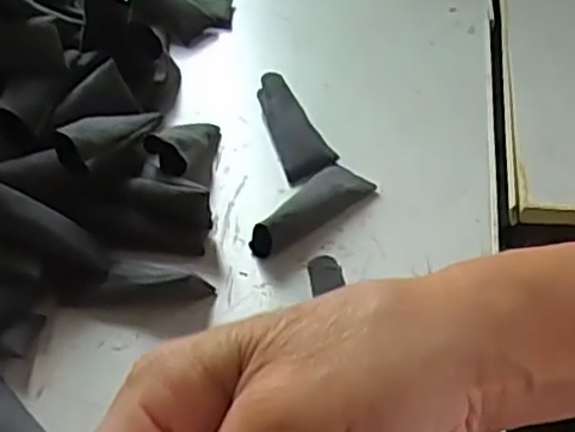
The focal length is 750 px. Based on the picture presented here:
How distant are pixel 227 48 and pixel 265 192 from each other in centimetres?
21.6

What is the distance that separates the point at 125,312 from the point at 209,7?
370 millimetres

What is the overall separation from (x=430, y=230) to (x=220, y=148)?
197mm

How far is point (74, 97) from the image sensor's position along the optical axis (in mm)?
574

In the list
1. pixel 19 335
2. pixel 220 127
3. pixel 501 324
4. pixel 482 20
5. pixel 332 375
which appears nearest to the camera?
pixel 332 375

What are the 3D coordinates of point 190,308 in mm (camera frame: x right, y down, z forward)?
(-68, 65, 531)

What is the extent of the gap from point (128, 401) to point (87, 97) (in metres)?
0.442

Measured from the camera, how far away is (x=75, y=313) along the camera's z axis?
53.3 centimetres

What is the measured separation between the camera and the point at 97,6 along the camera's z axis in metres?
0.634

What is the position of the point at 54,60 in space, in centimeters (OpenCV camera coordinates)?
(-17.6, -11.8, 57.7)

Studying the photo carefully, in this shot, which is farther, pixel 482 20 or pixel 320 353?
pixel 482 20

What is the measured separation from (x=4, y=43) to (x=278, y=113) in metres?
0.216

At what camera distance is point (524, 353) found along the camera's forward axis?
0.203 m

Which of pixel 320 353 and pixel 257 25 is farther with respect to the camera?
pixel 257 25

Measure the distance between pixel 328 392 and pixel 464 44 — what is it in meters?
0.622

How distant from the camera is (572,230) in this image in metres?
0.563

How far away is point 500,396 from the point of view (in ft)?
0.658

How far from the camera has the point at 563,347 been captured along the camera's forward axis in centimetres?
21.3

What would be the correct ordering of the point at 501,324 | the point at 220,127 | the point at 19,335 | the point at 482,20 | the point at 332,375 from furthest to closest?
the point at 482,20, the point at 220,127, the point at 19,335, the point at 501,324, the point at 332,375

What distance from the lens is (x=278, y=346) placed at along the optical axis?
0.171 meters

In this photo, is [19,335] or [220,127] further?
[220,127]

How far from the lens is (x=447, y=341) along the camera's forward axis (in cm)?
18.2

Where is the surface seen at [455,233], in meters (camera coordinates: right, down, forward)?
(0.124, 0.013, 0.552)
